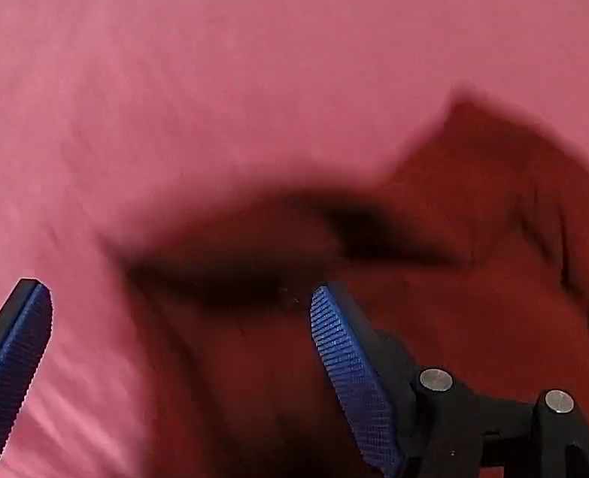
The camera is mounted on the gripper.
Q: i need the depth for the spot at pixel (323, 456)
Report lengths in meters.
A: 0.205 m.
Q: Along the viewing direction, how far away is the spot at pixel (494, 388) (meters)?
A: 0.202 m.
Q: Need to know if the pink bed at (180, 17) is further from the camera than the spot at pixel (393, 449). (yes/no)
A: Yes.
